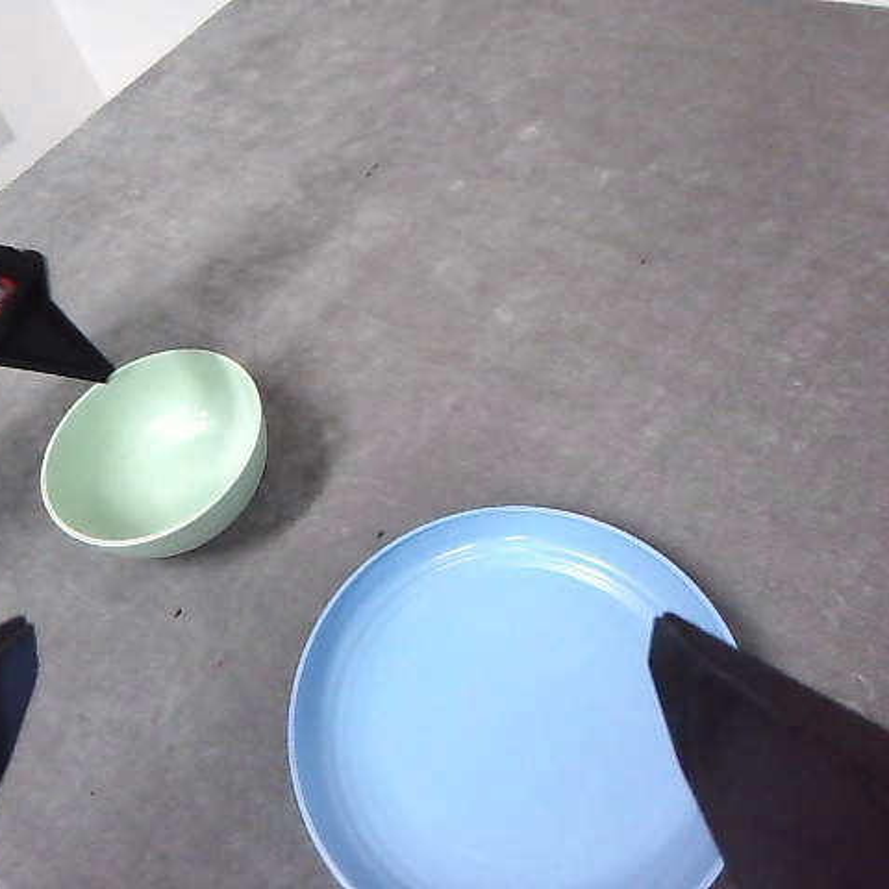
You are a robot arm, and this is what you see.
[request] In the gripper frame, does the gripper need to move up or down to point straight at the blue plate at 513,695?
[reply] down
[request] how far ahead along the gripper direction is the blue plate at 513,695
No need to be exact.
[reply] 21 cm
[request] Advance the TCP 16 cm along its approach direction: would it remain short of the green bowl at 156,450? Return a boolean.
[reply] true
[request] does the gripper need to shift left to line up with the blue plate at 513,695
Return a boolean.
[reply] false
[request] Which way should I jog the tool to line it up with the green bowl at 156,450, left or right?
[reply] left
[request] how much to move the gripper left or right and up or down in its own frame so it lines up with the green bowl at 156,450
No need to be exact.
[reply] left: 12 cm, down: 13 cm
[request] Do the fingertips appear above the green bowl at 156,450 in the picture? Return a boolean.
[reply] false
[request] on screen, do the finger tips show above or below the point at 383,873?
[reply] above
